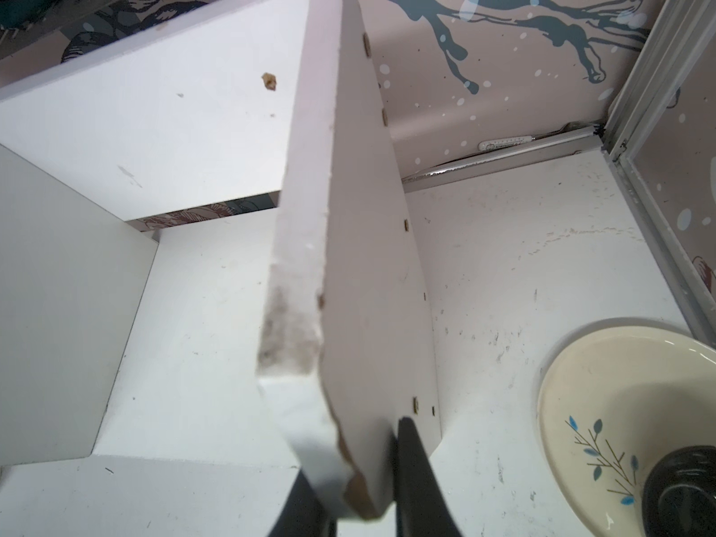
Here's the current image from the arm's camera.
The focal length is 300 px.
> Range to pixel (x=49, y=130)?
0.159 m.
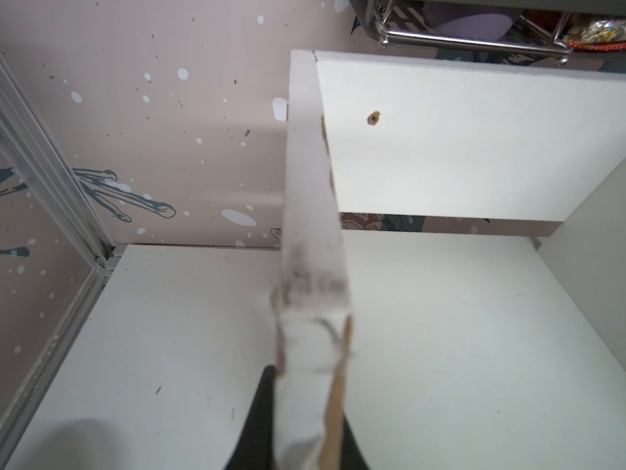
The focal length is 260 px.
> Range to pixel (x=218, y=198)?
0.457 m.
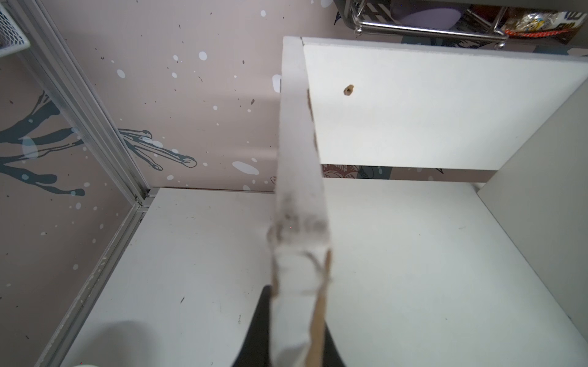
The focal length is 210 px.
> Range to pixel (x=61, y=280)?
0.355 m.
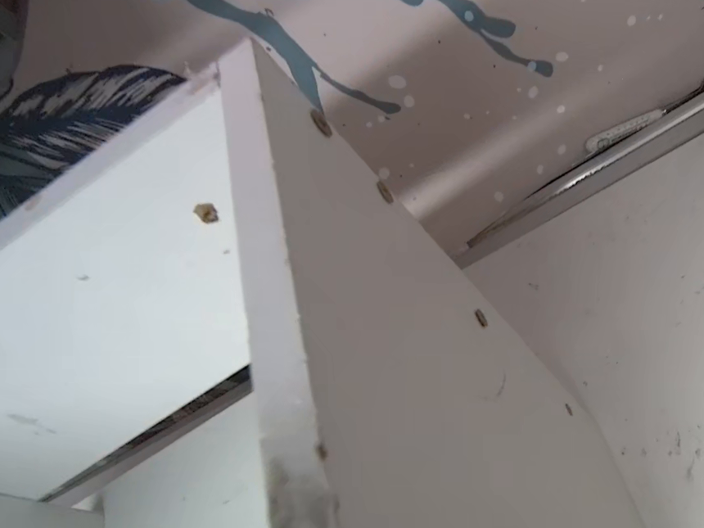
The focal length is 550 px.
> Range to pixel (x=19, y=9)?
0.286 m.
